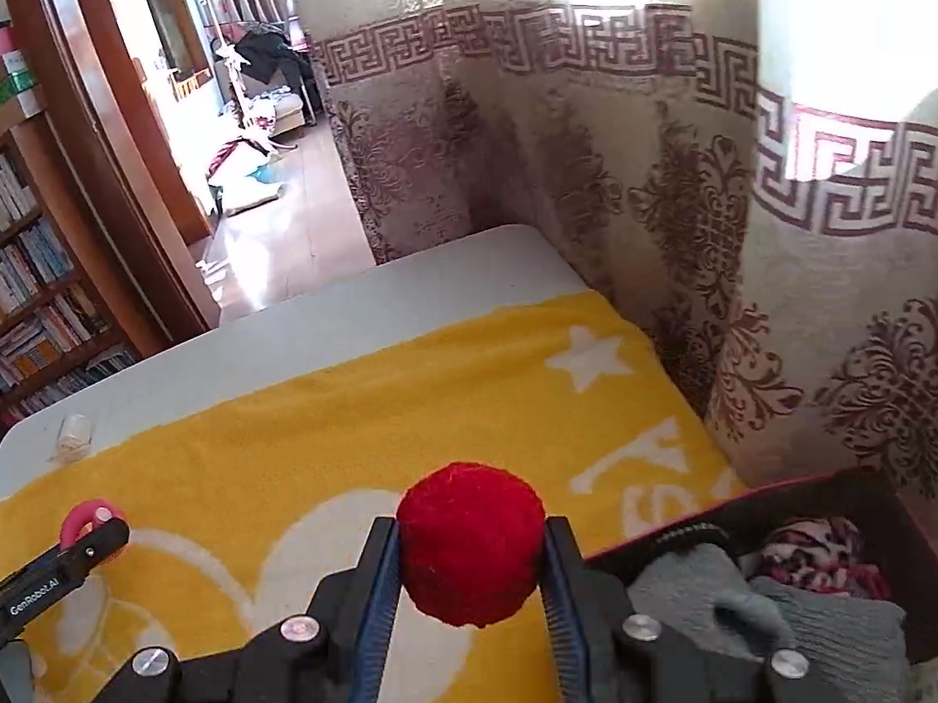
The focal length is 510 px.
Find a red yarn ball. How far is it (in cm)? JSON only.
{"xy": [471, 522], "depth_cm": 11.2}
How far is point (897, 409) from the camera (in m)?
0.209
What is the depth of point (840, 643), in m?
0.129
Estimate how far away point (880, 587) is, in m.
0.176
